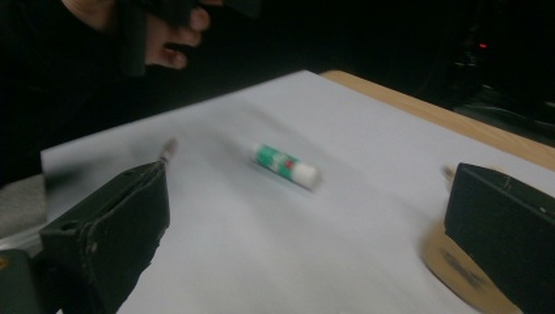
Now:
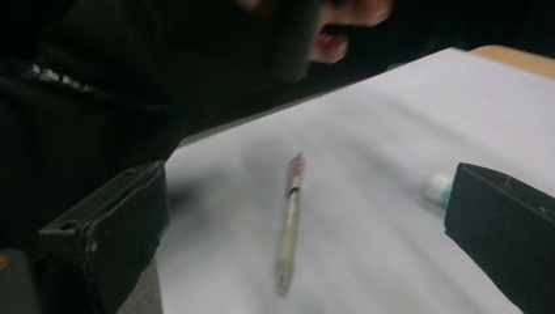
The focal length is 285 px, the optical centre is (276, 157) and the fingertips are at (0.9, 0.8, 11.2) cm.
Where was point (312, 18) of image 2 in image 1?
[138, 32]
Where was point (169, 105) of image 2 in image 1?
[49, 89]
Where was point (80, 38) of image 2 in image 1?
out of view
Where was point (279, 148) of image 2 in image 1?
[162, 138]
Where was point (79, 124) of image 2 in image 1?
out of view
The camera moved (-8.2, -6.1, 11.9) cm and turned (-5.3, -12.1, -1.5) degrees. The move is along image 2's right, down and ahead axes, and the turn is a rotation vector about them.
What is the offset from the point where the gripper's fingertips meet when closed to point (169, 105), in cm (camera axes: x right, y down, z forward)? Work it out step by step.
In image 1: (49, 89)
Lens distortion: small
Without the rotation = (49, 89) rotated by (5.3, 12.1, 1.5) degrees = (132, 66)
Shift in y = 66 - 105 = -39 px
Pixels from centre = 66 - 157 = -91 px
Depth = (focal length · move down - pixels from centre · move ahead) / shift = (285 · (-6.1) - (-91) · 11.9) / (-39) = (-1738.5 - (-1082.9)) / (-39) = -655.6 / (-39) = 16.8 cm
Right of the camera = (x - centre x) · depth / focal length = (169 - 276) · 16.8 / 285 = -6.3 cm
Down from the camera = (y - centre y) · depth / focal length = (105 - 157) · 16.8 / 285 = -3.1 cm
Offset = (right, down, depth) - fingertips = (-6.3, -3.1, 16.8) - (0.9, 0.8, 11.2) = (-7.2, -3.9, 5.6) cm
Would the fingertips close on that exact spot? no
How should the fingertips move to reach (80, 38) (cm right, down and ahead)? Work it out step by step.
In image 1: out of view, so can't triangulate
Depth by eye ≈ 15.4 cm
Right of the camera = (x - centre x) · depth / focal length = (80 - 276) · 15.4 / 285 = -10.6 cm
Down from the camera = (y - centre y) · depth / focal length = (38 - 157) · 15.4 / 285 = -6.4 cm
Offset = (right, down, depth) - fingertips = (-10.6, -6.4, 15.4) - (0.9, 0.8, 11.2) = (-11.5, -7.2, 4.2) cm
Would the fingertips close on that exact spot? no
